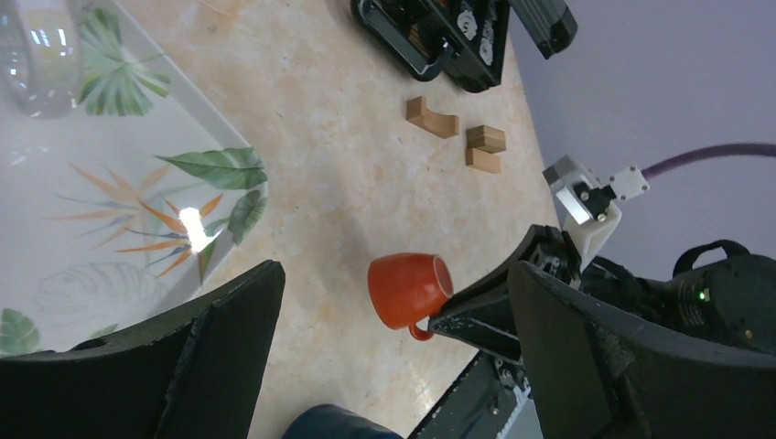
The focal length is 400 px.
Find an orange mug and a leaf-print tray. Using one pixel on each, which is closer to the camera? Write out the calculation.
Orange mug: pixel (408, 276), depth ≈ 31.7 cm
Leaf-print tray: pixel (133, 177), depth ≈ 26.4 cm
Compare the depths: 26.4 < 31.7
Closer to the camera: leaf-print tray
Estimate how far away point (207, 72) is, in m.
0.313
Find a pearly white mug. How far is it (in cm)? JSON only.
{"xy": [41, 61], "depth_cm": 15.8}
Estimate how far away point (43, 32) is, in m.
0.155
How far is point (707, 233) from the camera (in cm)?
67.7
